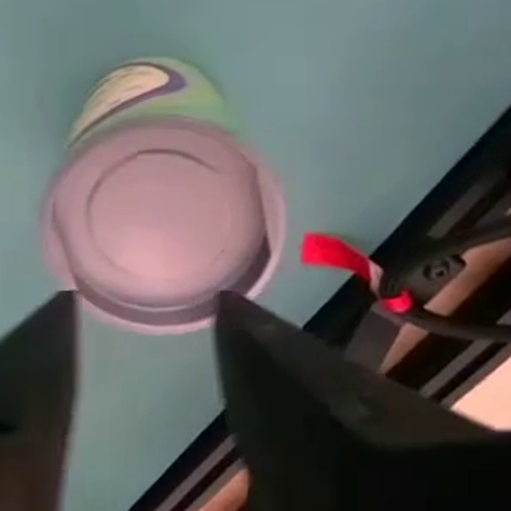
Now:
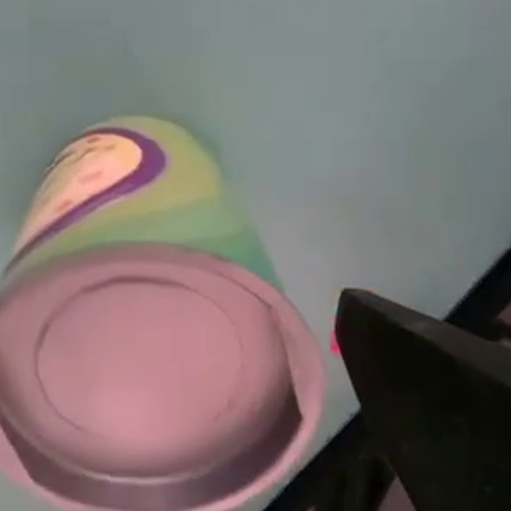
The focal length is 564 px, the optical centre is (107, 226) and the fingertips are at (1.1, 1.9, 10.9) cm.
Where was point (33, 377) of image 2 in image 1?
[86, 229]
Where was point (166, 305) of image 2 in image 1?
[180, 172]
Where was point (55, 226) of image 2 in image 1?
[107, 115]
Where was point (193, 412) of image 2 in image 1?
[196, 255]
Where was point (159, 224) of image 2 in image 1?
[180, 110]
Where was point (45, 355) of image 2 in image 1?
[94, 210]
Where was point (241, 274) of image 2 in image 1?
[235, 142]
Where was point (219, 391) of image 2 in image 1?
[215, 239]
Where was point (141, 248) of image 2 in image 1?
[167, 122]
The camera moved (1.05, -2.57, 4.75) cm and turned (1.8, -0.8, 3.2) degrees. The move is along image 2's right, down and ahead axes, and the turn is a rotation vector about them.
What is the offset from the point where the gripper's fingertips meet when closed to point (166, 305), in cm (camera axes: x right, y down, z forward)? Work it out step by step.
In image 1: (180, 172)
Lens distortion: small
Without the rotation = (180, 172) rotated by (-1.8, 0.8, -3.2) degrees = (185, 186)
Parallax in y = 186 − 305 = -119 px
Pixels from centre = 186 − 226 = -40 px
Depth = (focal length × move down − pixels from centre × move ahead) ÷ parallax = (564 × (-2.57) − (-40) × 4.75) ÷ (-119) = (-1449.48 − (-190)) ÷ (-119) = -1259.48 ÷ (-119) = 10.6 cm
Right of the camera = (x − centre x) × depth ÷ focal length = (166 − 107) × 10.6 ÷ 564 = 1.1 cm
Down from the camera = (y − centre y) × depth ÷ focal length = (305 − 226) × 10.6 ÷ 564 = 1.5 cm
Offset = (right, down, depth) − fingertips = (1.1, 1.5, 10.6) − (1.1, 1.9, 10.9) = (0.0, -0.4, -0.3) cm
Would the fingertips close on that exact spot? yes
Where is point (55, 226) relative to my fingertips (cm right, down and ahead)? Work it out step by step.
In image 1: (107, 115)
Lens distortion: small
Without the rotation = (107, 115) rotated by (-1.8, 0.8, -3.2) degrees = (109, 133)
Parallax in y = 133 − 226 = -93 px
Pixels from centre = 133 − 226 = -93 px
Depth = (focal length × move down − pixels from centre × move ahead) ÷ parallax = (564 × (-2.57) − (-93) × 4.75) ÷ (-93) = (-1449.48 − (-441.75)) ÷ (-93) = -1007.73 ÷ (-93) = 10.8 cm
Right of the camera = (x − centre x) × depth ÷ focal length = (55 − 107) × 10.8 ÷ 564 = -1.0 cm
Down from the camera = (y − centre y) × depth ÷ focal length = (226 − 226) × 10.8 ÷ 564 = 0.0 cm
Offset = (right, down, depth) − fingertips = (-1.0, 0.0, 10.8) − (1.1, 1.9, 10.9) = (-2.1, -1.9, -0.1) cm
Would the fingertips close on that exact spot? maybe
